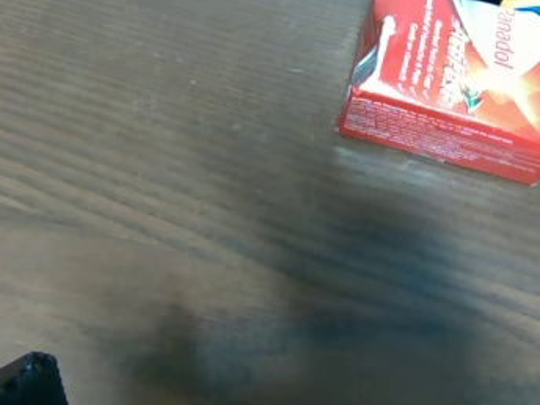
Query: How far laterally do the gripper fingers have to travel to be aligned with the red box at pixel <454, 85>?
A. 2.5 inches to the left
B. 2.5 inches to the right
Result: B
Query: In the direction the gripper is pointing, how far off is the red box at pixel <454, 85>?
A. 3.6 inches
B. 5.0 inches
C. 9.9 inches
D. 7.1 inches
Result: B
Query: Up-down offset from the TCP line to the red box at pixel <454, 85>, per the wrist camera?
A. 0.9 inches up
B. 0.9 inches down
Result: A
